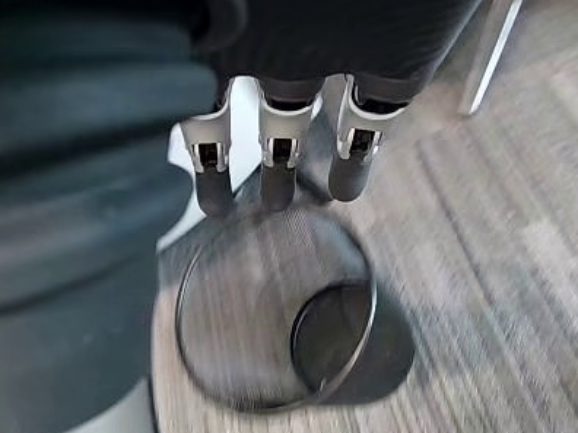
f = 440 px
### The surface at 301,298 and the surface at 425,349: which one is nearer to the camera?
surface at 425,349

### From where this photo was taken, how far away is the surface at 343,139? Give it in m. A rough figure will do.
0.15

### Would you say the surface at 327,260 is behind the surface at 34,101, depth-wise, from the camera's view?
yes

### Depth of the surface at 459,311 from the viewer? Give it in m. A rough figure will do.
0.57

### Can you measure the surface at 301,298 to the surface at 313,210? Give it in m. A rough figure will do.
0.14

### Distance between the surface at 459,311 and the surface at 34,101 please
Give it in m. A rough figure will do.
0.59

